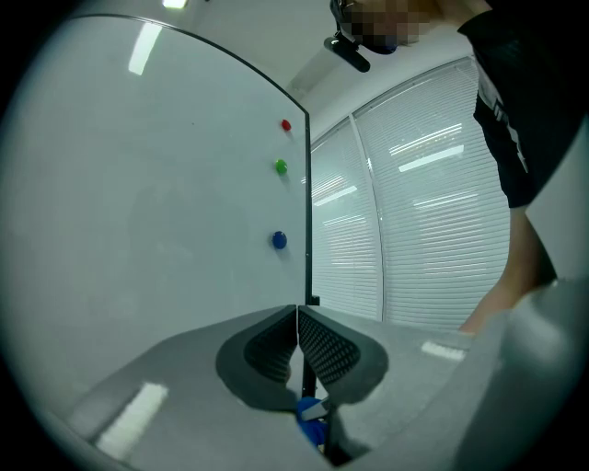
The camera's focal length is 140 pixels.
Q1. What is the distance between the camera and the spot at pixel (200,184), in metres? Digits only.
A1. 0.140

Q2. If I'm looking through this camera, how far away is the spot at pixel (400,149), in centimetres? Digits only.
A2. 59.9

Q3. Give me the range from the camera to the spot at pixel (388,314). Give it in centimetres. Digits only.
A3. 54.7

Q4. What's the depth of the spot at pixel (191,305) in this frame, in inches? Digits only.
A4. 4.7

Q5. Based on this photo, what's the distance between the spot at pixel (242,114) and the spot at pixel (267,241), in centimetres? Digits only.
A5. 22.3

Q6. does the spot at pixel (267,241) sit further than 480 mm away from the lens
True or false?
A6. false

